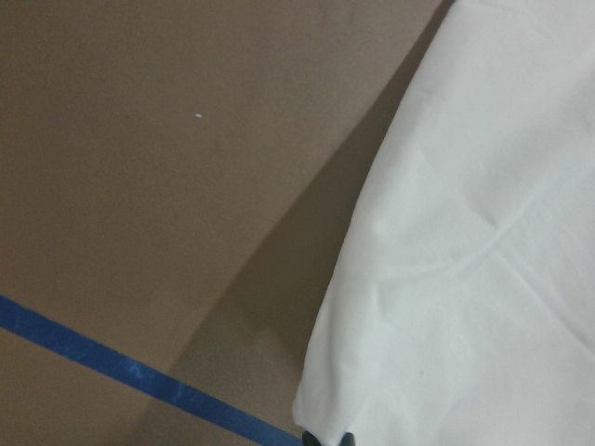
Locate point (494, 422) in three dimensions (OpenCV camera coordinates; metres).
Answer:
(0.112, 0.112, 0.246)

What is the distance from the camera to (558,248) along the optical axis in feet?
0.808

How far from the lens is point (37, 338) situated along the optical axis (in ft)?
0.502

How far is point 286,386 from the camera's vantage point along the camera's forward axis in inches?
7.65

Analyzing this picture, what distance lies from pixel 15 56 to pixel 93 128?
0.031 m

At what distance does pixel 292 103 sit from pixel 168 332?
0.104m

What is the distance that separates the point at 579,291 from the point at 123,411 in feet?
0.845

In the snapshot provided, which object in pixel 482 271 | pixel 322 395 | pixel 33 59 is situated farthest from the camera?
pixel 482 271

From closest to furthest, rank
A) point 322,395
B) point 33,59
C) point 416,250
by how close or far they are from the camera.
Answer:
1. point 33,59
2. point 322,395
3. point 416,250

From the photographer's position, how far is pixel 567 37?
22.4 cm

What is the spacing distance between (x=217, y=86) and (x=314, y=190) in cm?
5.7

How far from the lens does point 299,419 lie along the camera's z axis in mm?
163

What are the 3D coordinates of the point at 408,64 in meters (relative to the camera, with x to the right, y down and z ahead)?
(0.049, -0.071, 0.191)

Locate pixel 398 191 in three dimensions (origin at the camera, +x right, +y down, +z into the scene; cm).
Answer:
(4.5, -1.5, 19.4)

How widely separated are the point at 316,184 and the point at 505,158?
0.334 feet

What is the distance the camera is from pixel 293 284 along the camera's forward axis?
0.188 metres

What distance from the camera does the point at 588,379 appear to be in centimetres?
27.7

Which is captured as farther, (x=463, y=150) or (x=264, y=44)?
(x=463, y=150)

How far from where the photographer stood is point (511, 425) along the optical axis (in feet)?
0.828

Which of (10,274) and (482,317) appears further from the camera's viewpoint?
(482,317)

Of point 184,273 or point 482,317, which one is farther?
point 482,317

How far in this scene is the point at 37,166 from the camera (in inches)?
5.70

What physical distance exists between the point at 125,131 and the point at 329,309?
10.6 centimetres
